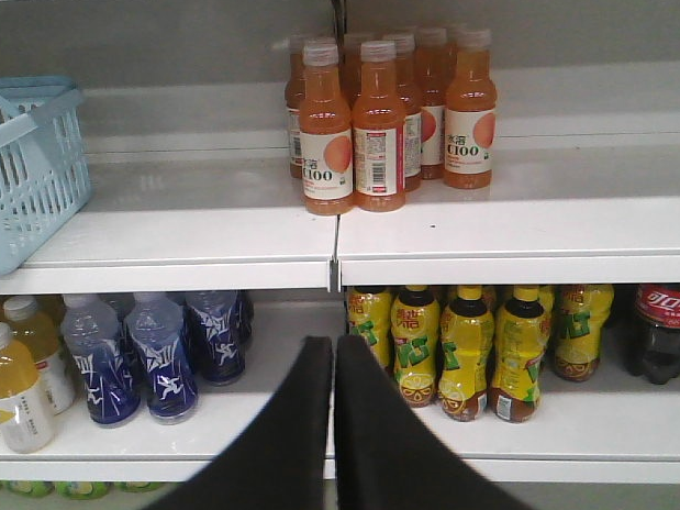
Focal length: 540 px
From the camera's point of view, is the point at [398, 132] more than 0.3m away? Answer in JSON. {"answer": true}
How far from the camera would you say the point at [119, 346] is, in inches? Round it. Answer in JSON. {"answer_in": 30}
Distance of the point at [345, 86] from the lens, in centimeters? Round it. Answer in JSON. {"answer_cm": 65}
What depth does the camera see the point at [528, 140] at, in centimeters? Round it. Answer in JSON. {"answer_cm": 86}
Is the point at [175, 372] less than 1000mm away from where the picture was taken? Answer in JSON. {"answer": true}
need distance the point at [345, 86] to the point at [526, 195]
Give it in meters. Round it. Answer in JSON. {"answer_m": 0.27}
